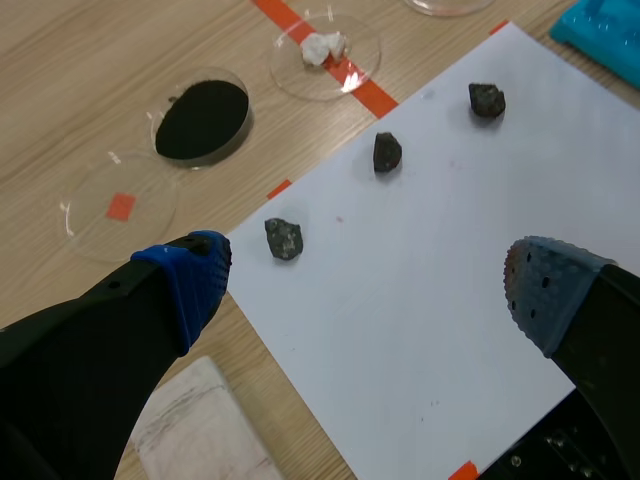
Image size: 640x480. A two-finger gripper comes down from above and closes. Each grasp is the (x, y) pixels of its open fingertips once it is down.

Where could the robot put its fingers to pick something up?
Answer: [[255, 245], [318, 239]]

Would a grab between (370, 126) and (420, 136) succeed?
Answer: No

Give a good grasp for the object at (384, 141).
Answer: [[358, 159], [416, 153]]

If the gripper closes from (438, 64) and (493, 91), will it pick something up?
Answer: No

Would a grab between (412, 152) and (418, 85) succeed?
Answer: No

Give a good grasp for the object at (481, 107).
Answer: [[484, 71], [485, 145]]

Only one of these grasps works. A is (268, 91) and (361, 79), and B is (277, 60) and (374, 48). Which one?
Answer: B

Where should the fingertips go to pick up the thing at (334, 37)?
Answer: [[280, 59], [371, 48]]

